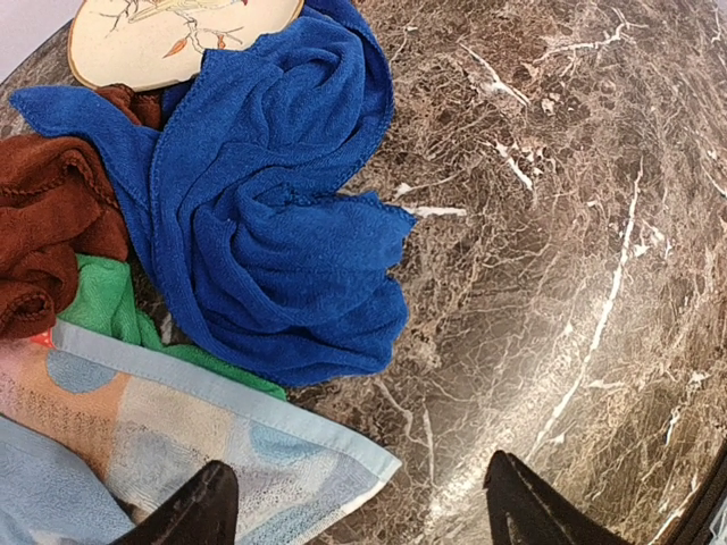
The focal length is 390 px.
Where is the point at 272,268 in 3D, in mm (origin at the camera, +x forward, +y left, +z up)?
(173, 37, 2)

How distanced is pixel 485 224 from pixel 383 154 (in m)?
0.08

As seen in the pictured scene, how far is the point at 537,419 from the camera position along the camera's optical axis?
0.21 meters

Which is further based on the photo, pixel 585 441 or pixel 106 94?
pixel 585 441

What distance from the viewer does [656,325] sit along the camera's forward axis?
23.0 cm

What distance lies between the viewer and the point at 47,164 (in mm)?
160

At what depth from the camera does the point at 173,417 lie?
0.17 metres

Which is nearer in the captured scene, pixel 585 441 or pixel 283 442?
pixel 283 442

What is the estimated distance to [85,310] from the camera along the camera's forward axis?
0.17m

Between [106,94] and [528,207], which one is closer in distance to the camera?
[106,94]

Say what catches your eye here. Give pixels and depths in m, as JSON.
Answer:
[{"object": "pale blue patterned towel", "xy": [193, 427], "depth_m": 0.181}, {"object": "royal blue towel", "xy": [274, 216], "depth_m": 0.183}, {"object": "brown towel", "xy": [51, 227], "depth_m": 0.155}]

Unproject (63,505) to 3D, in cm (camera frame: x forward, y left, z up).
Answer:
(14.0, 15.4, -12.2)

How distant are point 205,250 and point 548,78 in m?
0.28

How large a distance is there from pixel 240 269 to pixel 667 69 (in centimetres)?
46.5

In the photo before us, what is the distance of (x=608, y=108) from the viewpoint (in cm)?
26.3

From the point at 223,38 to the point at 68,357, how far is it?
9.11 inches

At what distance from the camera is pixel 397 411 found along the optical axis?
209mm

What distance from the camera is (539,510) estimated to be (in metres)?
0.06
